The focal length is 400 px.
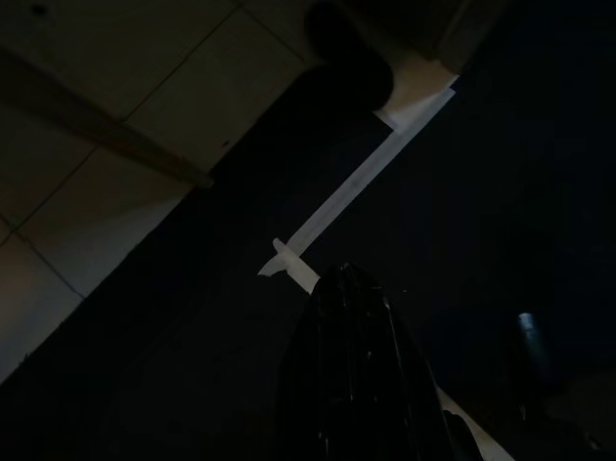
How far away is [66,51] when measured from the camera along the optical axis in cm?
82.5

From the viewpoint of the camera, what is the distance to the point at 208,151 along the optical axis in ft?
2.510

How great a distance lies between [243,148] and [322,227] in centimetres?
21.1

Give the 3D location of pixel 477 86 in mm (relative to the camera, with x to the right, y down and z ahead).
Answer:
(321, -273, 752)

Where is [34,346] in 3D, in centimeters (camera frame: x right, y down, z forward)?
(-50.9, 21.6, 74.3)

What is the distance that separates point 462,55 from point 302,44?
0.986ft

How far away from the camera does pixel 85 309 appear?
2.442ft

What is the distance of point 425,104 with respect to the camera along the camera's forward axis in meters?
0.751

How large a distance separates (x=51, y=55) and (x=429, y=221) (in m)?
0.836

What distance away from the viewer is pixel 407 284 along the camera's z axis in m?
0.711

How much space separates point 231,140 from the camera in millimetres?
765

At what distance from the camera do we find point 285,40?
78.4 centimetres

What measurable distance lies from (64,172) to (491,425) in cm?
91.3

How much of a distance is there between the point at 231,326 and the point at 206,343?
0.053m

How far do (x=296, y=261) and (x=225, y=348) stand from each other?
0.201 meters

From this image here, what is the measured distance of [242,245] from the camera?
73.6 centimetres

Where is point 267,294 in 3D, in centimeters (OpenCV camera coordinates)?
(-7.3, 11.5, 72.3)

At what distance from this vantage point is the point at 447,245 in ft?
2.350
